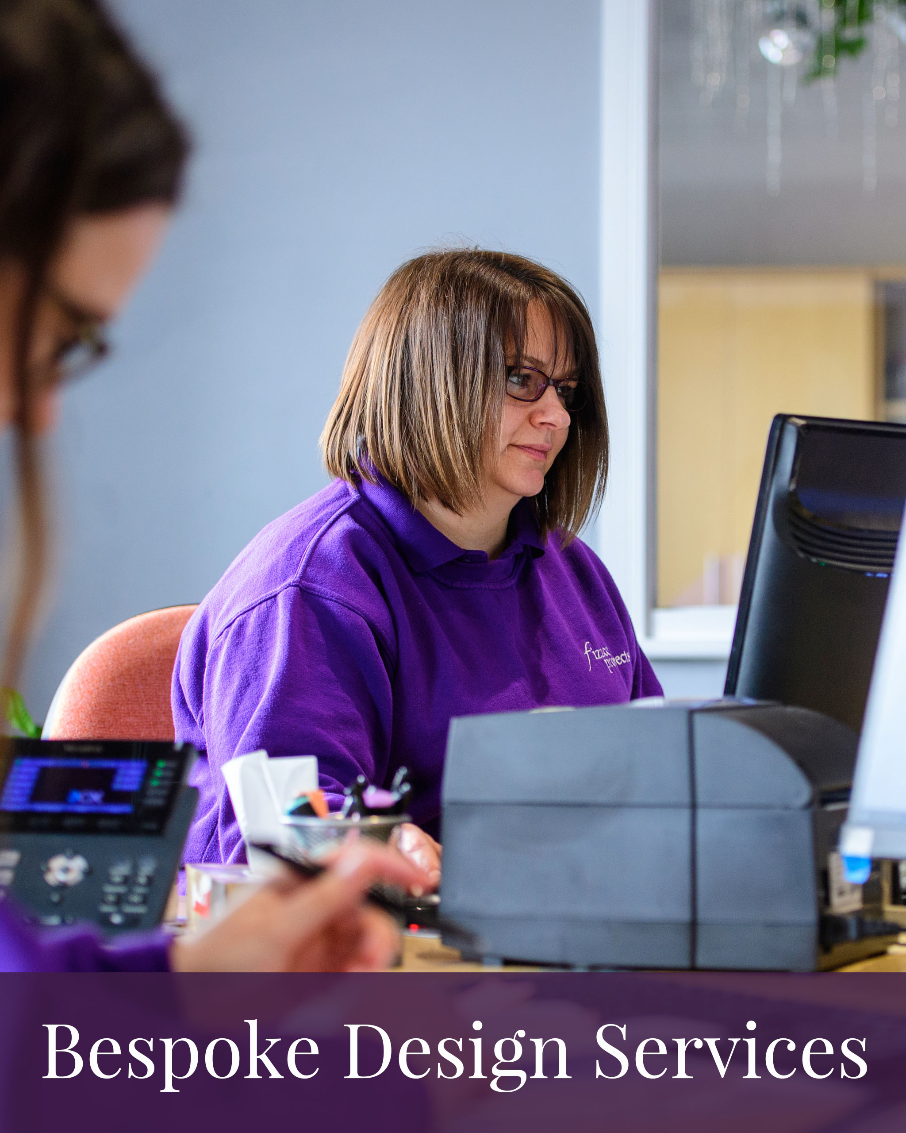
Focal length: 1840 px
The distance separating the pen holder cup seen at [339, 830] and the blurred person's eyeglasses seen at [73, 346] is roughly 44 cm.
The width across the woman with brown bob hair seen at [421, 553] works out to 41 cm.
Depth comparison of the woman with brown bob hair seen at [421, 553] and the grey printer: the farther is the woman with brown bob hair.
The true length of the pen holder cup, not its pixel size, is 8 cm.
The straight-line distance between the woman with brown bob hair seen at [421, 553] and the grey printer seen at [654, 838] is 69 cm.
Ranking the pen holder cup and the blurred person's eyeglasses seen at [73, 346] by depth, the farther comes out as the pen holder cup.
